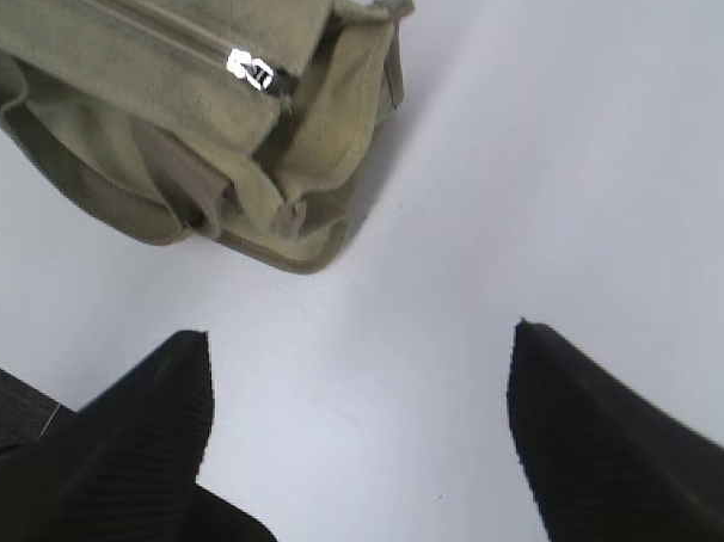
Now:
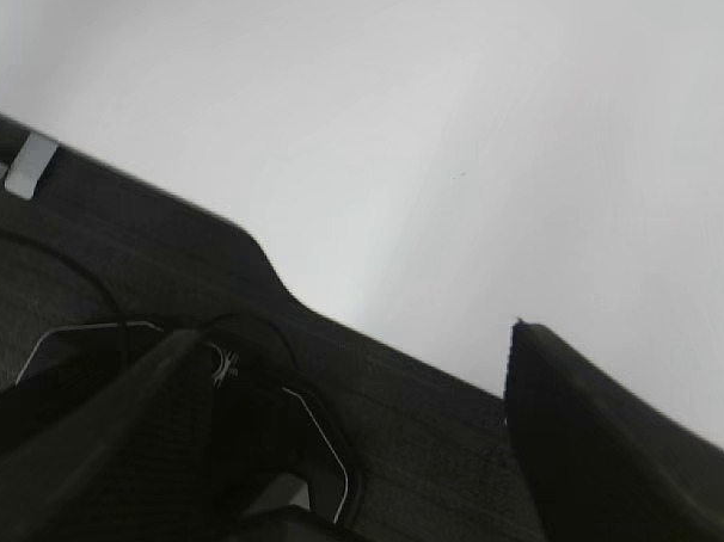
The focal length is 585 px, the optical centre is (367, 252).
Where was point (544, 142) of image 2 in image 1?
[508, 486]
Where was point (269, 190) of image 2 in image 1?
[289, 498]
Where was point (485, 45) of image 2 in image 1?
[469, 395]
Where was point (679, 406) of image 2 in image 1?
out of view
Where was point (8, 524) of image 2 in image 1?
on the gripper
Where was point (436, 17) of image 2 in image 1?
[432, 364]
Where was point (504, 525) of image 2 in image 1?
out of view
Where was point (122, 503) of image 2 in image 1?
on the gripper
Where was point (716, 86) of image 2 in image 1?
hidden
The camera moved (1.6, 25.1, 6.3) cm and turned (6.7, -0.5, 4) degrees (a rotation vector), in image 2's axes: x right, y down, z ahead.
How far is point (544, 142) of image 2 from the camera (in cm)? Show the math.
Same point in image 1: (508, 486)
Lens distortion: small
Without the rotation = (508, 486) rotated by (-6.7, 0.5, -4) degrees = (541, 559)
Parallax in y = 559 − 142 = 417 px
Pixels from centre = 559 − 252 = 307 px
Depth = (focal length × move down − pixels from centre × move ahead) / parallax = (585 × 25.1 − 307 × 6.3) / 417 = (14683.5 − 1934.1) / 417 = 12749.4 / 417 = 30.6 cm
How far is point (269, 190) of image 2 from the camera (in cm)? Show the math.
Same point in image 1: (289, 498)
Lens distortion: small
Without the rotation = (289, 498) rotated by (-6.7, 0.5, -4) degrees = (311, 588)
Parallax in y = 588 − 190 = 398 px
Pixels from centre = 588 − 252 = 336 px
Depth = (focal length × move down − pixels from centre × move ahead) / parallax = (585 × 25.1 − 336 × 6.3) / 398 = (14683.5 − 2116.8) / 398 = 12566.7 / 398 = 31.6 cm
